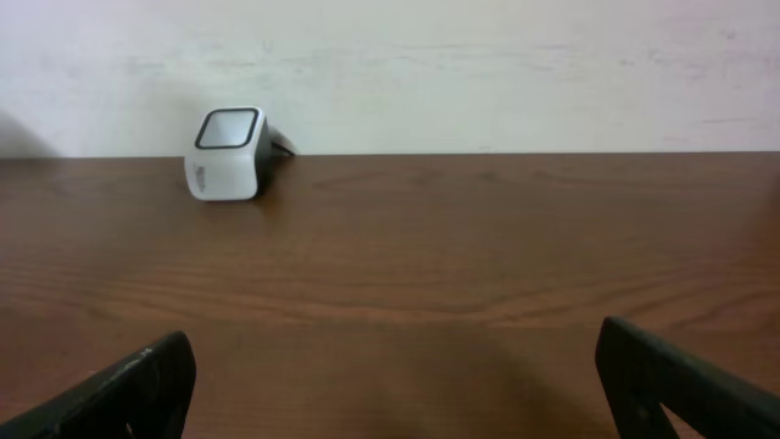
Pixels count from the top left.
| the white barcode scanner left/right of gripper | left |
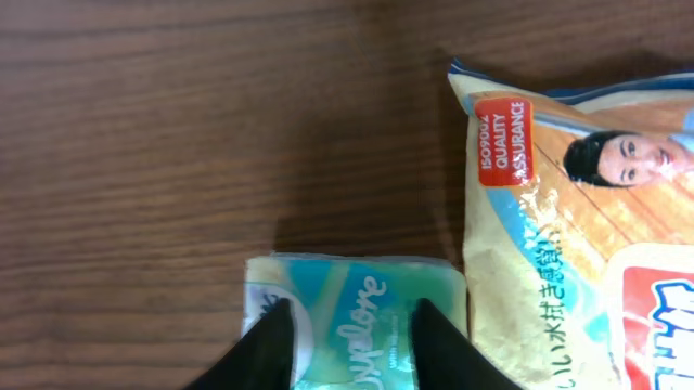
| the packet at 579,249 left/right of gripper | right |
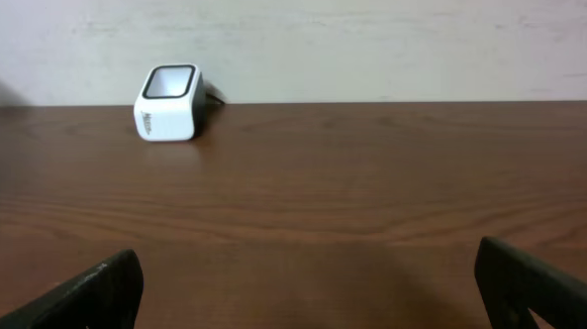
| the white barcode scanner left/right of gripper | left |
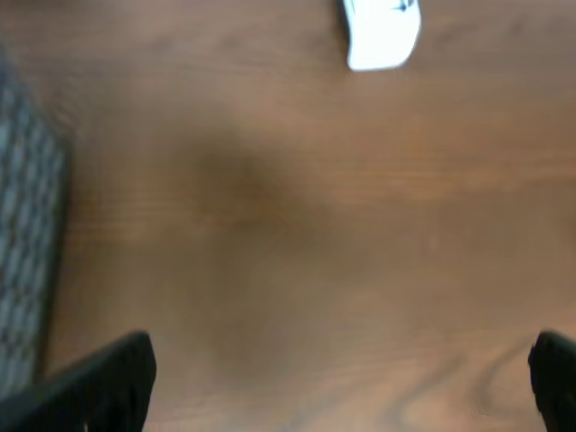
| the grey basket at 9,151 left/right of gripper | left |
